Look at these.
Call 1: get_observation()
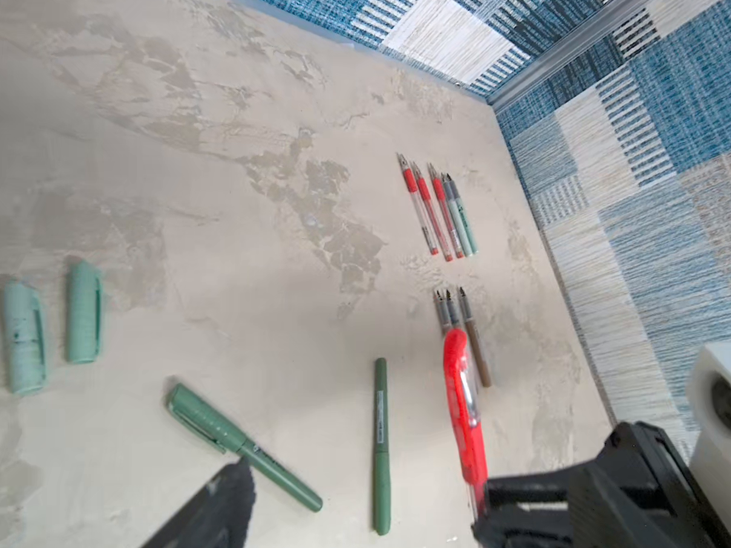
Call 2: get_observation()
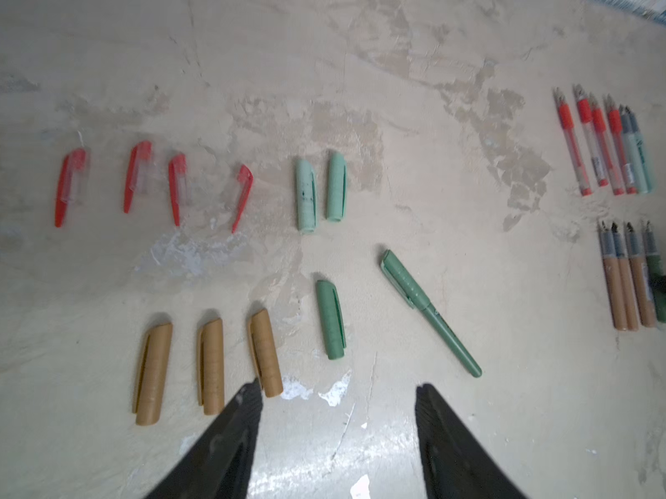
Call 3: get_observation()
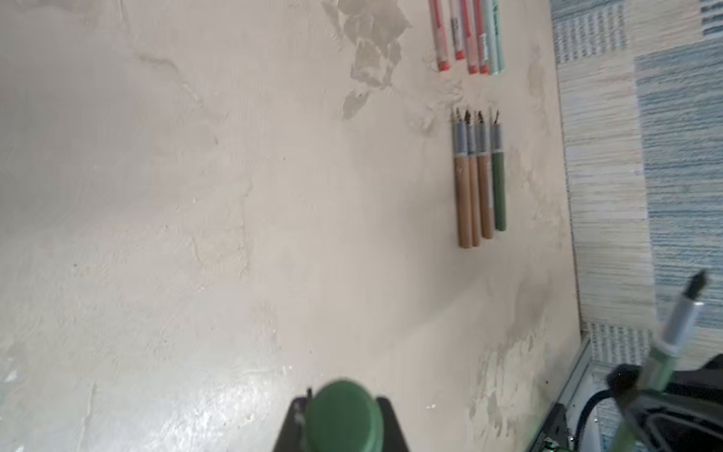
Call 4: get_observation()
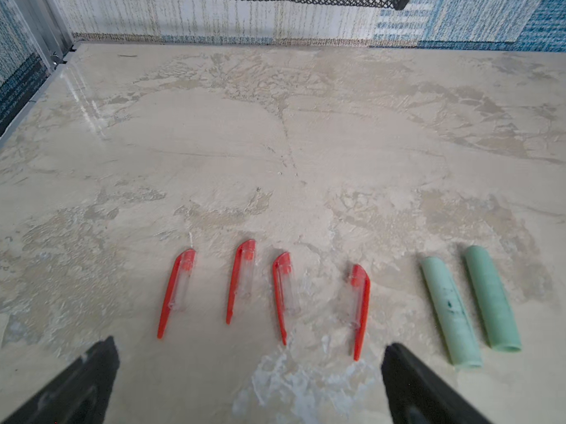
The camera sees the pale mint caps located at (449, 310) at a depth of 17.3cm.
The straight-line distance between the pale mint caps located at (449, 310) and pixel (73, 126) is 32.8cm.
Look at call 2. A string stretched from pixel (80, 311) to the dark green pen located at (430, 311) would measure 26.0cm.
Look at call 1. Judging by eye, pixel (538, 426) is 56.3cm from the camera.
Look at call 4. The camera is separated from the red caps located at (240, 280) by 17.4cm.
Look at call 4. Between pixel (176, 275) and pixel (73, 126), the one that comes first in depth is pixel (176, 275).
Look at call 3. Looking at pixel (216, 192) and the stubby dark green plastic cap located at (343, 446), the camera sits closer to the stubby dark green plastic cap located at (343, 446).
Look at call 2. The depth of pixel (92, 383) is 18.5cm.
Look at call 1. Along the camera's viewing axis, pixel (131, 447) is 27.2cm out.
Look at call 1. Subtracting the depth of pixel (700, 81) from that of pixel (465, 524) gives -18.5cm.
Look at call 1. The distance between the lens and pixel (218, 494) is 9.2cm.
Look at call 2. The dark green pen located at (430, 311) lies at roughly 24.9cm from the camera.
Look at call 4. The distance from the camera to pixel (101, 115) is 25.2cm.
